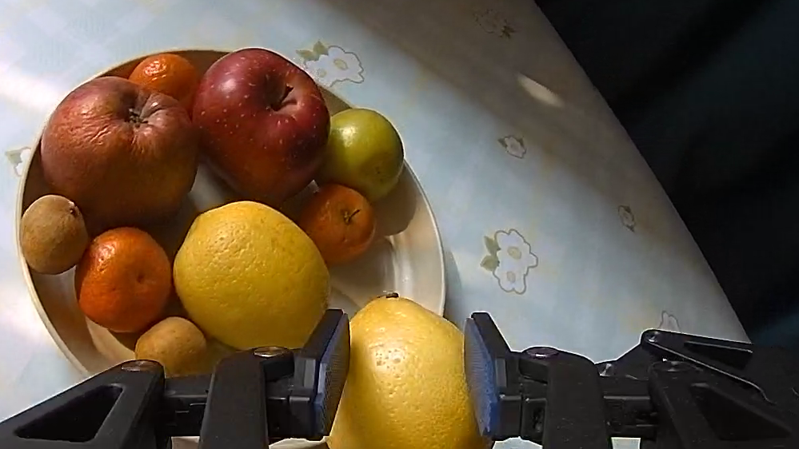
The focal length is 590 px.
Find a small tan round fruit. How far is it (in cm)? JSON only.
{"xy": [53, 229], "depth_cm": 17.0}
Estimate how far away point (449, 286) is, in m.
0.301
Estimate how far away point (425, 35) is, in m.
0.440
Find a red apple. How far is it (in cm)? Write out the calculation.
Location: (261, 114)
Edges: (214, 64), (311, 178)
Size in the image = sqrt((311 - 214)^2 + (178 - 64)^2) = 150 px
Real size ≈ 6.4 cm
Distance from the camera = focal length * real size / size in the image = 590 * 6.4 / 150 = 25.2 cm
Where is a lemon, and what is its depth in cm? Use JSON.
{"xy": [253, 280], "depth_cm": 19.4}
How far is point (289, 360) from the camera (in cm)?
10.2
